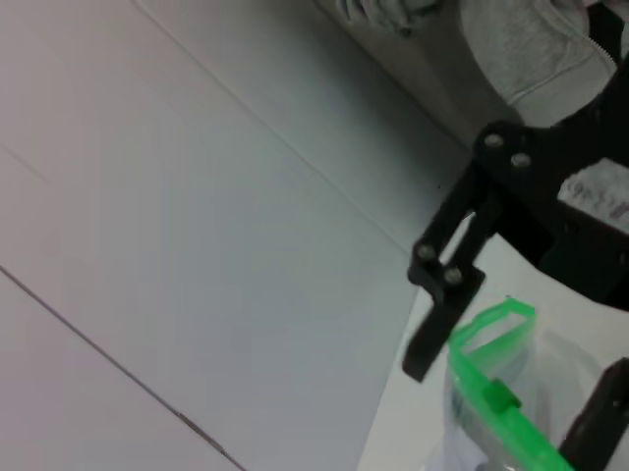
Input: Need the closer of the spot at pixel (486, 23) and the spot at pixel (267, 349) to the camera.
Output: spot at pixel (267, 349)
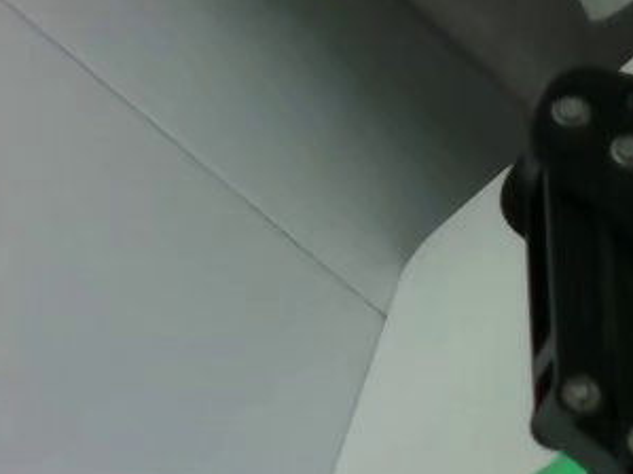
Input: Need the closer of the spot at pixel (191, 134) and the spot at pixel (507, 70) to the camera.
Output: spot at pixel (191, 134)
